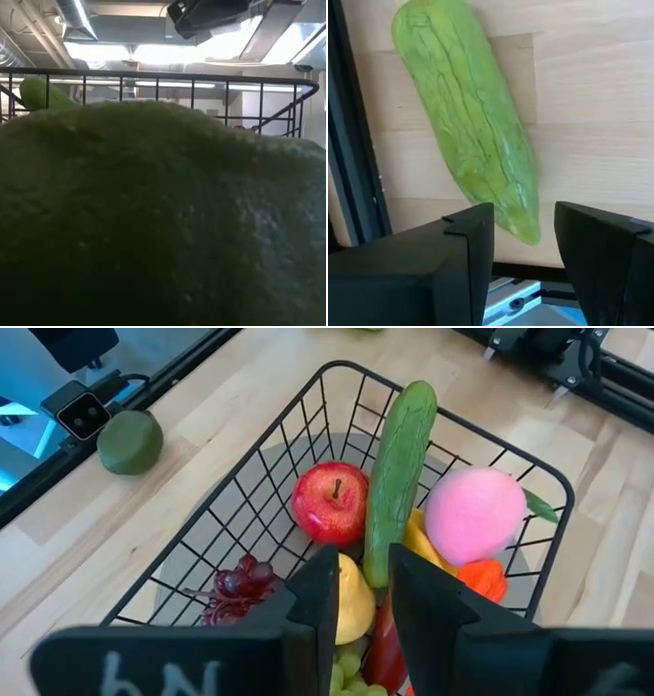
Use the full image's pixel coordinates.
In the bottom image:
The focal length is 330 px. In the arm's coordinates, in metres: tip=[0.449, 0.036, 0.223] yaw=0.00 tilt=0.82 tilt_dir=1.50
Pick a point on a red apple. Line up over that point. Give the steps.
Red apple: at (332, 501)
Going straight down, the gripper lands at: (318, 634)
Offset right in the image ≈ 0.007 m
Offset up in the image ≈ 0.104 m
Image right, in the arm's axes = (cos(yaw), sin(yaw)) = (cos(0.00), sin(0.00)) = (1.000, 0.000)
Image up, in the arm's axes = (-sin(yaw), cos(yaw)) = (0.000, 1.000)
Move = offset right × image right + offset up × image up = 0.007 × (1.000, 0.000) + 0.104 × (0.000, 1.000) = (0.007, 0.104) m
Goal = tip + move = (0.449, 0.036) + (0.007, 0.104) = (0.456, 0.140) m
Distance to move = √(0.007² + 0.104²) = 0.104 m
Already lined up (within 0.02 m)? 0.104 ≥ 0.02, so no
